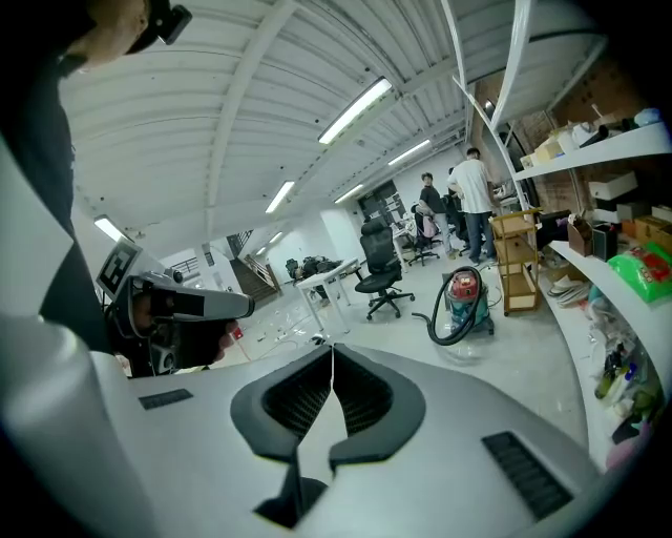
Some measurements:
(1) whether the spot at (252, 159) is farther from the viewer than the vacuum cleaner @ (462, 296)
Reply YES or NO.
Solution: YES
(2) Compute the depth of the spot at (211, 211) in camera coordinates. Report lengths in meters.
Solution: About 2.727m
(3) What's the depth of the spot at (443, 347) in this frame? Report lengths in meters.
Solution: About 1.038m
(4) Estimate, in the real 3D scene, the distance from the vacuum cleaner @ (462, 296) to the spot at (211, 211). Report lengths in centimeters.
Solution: About 408.5cm
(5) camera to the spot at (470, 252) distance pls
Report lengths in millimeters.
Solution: About 1964mm
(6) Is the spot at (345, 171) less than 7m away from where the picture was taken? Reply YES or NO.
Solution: YES
